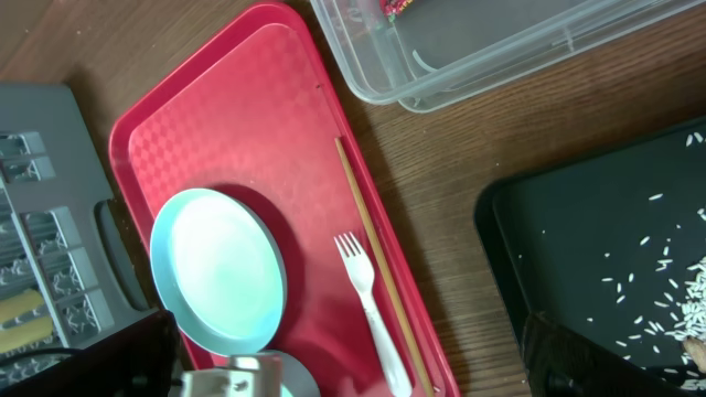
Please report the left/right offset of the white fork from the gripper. right: 0.7 cm
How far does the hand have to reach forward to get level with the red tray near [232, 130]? approximately 27.9 cm
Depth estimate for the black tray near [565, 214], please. approximately 24.6 cm
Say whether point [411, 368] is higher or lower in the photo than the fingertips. lower
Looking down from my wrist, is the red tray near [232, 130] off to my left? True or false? true
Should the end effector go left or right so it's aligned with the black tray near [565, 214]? right
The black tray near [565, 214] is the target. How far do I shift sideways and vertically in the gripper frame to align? right: 14.8 cm and down: 4.2 cm
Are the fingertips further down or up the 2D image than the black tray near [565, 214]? down
